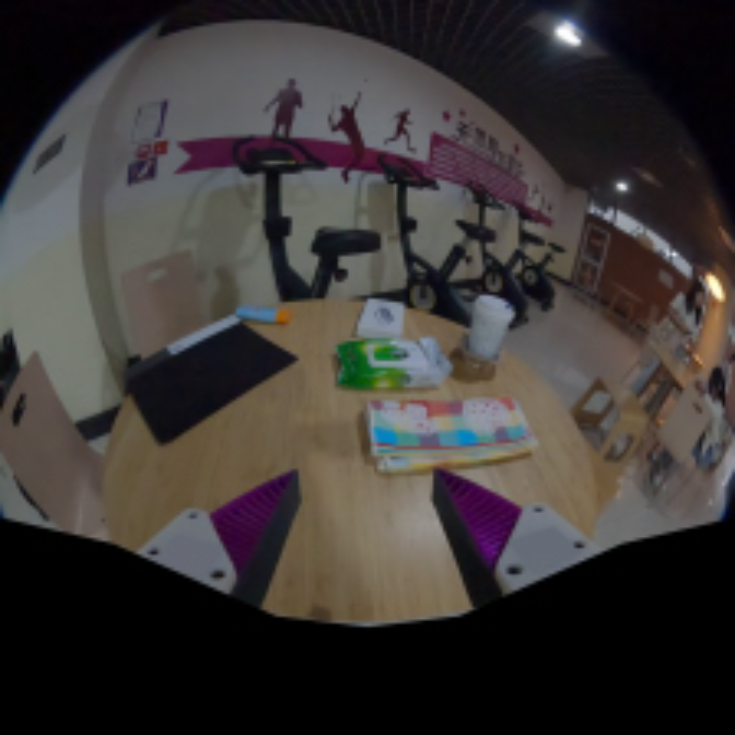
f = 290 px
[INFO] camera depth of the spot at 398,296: 2.92 m
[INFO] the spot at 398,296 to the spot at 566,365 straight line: 1.91 m
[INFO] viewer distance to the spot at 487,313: 0.54 m
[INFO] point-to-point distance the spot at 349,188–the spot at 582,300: 5.70 m
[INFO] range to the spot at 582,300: 4.90 m
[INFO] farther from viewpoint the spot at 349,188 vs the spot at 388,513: the spot at 349,188
